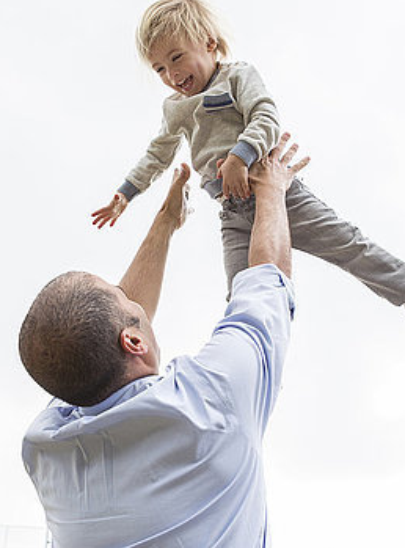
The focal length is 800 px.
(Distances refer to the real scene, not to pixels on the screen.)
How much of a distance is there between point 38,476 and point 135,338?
1.02ft

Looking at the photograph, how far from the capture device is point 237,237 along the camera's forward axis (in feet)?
6.77

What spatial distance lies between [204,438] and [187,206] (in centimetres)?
104

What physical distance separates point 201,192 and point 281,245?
2.30ft

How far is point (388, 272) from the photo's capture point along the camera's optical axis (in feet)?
7.10

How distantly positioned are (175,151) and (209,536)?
1370mm

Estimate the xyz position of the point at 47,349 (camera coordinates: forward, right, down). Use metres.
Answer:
(1.39, -0.27, 0.13)

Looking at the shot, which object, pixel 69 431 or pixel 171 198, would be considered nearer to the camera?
pixel 69 431

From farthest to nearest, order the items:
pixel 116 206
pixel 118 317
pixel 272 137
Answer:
1. pixel 116 206
2. pixel 272 137
3. pixel 118 317

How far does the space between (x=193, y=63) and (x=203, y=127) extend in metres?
0.17

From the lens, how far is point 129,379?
4.66 ft

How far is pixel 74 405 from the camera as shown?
1497mm

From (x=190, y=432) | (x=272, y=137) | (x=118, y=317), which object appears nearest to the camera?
(x=190, y=432)

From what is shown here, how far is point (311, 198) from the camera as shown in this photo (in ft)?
7.11

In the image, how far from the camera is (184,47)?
83.5 inches

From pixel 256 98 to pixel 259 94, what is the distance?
0.06 feet

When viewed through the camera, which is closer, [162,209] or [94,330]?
[94,330]

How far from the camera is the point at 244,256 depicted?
2.05m

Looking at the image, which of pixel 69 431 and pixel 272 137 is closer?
pixel 69 431

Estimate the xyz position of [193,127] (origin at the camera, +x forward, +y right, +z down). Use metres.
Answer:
(2.21, -0.02, -0.39)

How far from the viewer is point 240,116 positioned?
6.96 feet

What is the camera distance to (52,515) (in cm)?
139

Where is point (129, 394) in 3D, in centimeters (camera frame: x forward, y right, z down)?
(139, -13, 21)
